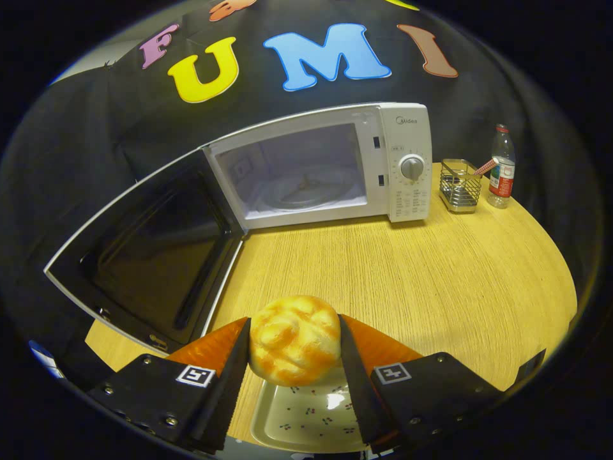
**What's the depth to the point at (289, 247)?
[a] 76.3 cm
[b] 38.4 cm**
b

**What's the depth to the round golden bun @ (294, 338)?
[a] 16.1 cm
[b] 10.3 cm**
b

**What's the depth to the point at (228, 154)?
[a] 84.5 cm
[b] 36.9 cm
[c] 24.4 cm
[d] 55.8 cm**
b

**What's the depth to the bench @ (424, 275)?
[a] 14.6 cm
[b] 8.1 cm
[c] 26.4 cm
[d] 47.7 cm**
c

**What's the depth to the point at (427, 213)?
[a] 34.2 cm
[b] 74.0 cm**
a

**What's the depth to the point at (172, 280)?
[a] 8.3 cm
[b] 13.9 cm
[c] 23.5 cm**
c

